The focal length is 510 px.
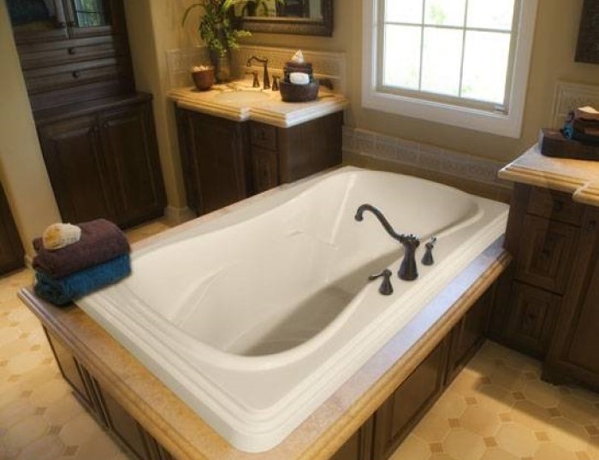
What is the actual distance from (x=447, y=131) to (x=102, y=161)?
6.61ft

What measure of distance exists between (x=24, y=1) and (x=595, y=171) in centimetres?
279

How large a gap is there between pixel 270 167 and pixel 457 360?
140 cm

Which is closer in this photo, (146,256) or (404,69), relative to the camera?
(146,256)

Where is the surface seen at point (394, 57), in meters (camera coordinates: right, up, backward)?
(0.50, 0.90, -2.66)

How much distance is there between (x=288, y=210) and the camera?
2.34m

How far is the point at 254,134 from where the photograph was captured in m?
2.78

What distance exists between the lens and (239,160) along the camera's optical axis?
2.86m

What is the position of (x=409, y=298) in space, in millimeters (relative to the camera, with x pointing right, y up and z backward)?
(355, -222, -1643)

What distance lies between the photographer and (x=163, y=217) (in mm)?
3547

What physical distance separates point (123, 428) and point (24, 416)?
61 cm

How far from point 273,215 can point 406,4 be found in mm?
1253

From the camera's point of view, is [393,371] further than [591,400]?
No

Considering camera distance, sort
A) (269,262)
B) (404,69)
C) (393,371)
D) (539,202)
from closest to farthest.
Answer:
(393,371) < (539,202) < (269,262) < (404,69)

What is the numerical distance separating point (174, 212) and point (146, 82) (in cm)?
86

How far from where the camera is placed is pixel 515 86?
225 cm

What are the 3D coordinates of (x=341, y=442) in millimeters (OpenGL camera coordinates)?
(103, -519, -1241)

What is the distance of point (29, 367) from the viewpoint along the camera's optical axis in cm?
226

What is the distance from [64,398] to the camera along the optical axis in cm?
208

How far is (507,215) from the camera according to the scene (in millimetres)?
2158

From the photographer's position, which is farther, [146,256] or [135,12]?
[135,12]

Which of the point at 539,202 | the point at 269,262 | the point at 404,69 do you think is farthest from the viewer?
the point at 404,69

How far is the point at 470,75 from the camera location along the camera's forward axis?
7.97 ft
